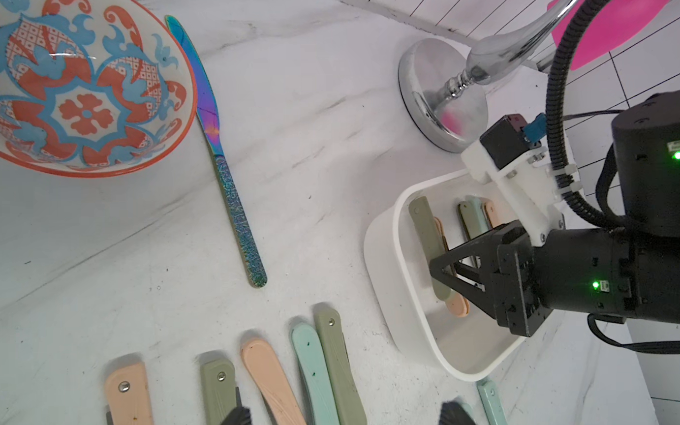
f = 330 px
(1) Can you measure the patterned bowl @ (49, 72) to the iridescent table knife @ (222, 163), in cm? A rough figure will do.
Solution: 12 cm
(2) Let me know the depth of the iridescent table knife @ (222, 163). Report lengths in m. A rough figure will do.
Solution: 0.27 m
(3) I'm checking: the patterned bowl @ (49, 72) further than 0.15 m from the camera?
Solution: yes
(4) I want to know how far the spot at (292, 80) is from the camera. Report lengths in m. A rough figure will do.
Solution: 0.34 m
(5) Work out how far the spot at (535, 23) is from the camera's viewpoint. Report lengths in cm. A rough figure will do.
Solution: 35 cm
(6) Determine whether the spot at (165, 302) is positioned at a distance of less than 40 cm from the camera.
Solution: yes
